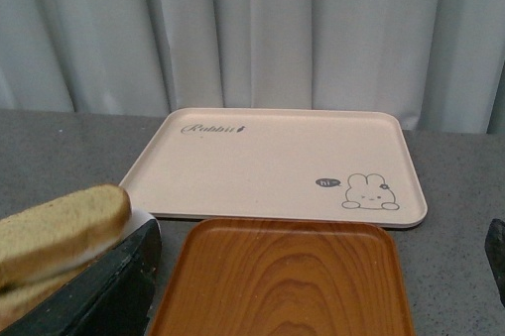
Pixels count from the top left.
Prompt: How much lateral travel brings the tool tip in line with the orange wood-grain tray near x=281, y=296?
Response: 1.1 cm left

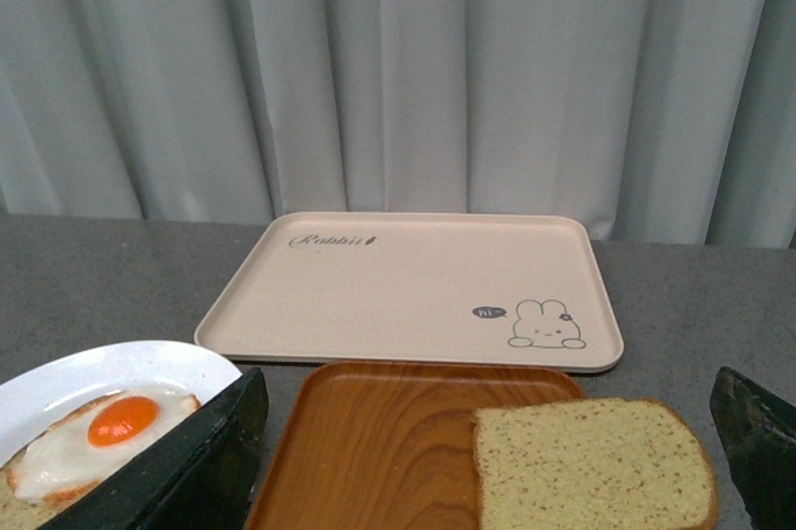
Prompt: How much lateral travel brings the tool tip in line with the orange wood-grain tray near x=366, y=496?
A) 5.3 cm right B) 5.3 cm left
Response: B)

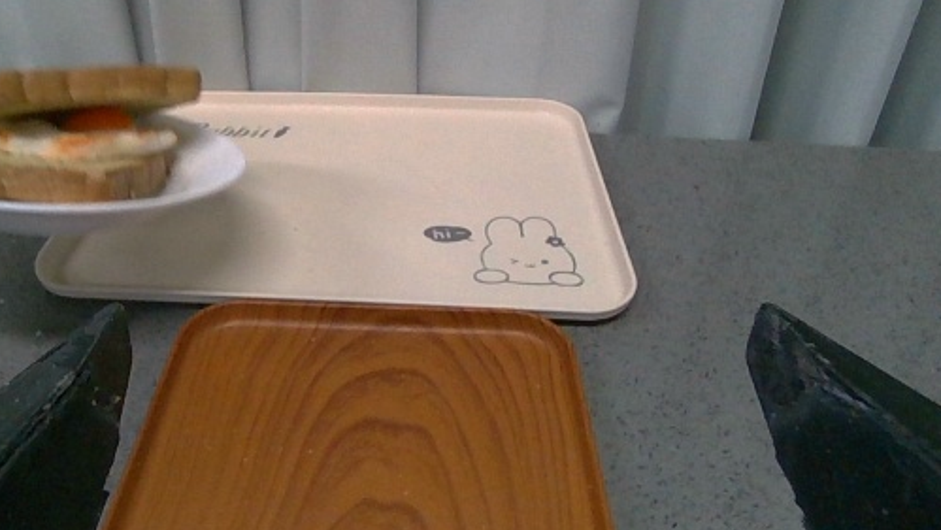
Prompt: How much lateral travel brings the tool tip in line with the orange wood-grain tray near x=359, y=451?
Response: 1.1 cm left

